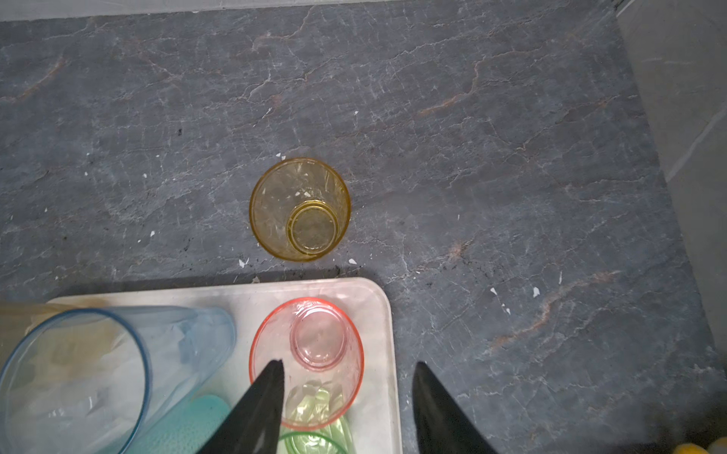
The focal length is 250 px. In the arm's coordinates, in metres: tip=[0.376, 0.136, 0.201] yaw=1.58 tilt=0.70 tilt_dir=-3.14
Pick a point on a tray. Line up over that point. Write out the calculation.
Tray: pixel (357, 295)
Going straight down, the gripper lands at: (351, 320)
Error right in the picture ≈ 0.007 m
Error up in the picture ≈ 0.025 m
Picture right, in the arm's axes = (cos(yaw), sin(yaw)) = (cos(1.58), sin(1.58)) = (-0.009, 1.000)
Picture up, in the arm's axes = (-sin(yaw), cos(yaw)) = (-1.000, -0.009)
Move = error right × picture right + error up × picture up = 0.007 × (-0.009, 1.000) + 0.025 × (-1.000, -0.009) = (-0.025, 0.007) m
Goal = tip + move = (0.376, 0.136) + (-0.025, 0.007) = (0.351, 0.143) m
Length of the move = √((-0.025)² + 0.007²) = 0.026 m
Lined up before moving (within 0.02 m)? 0.026 ≥ 0.02, so no
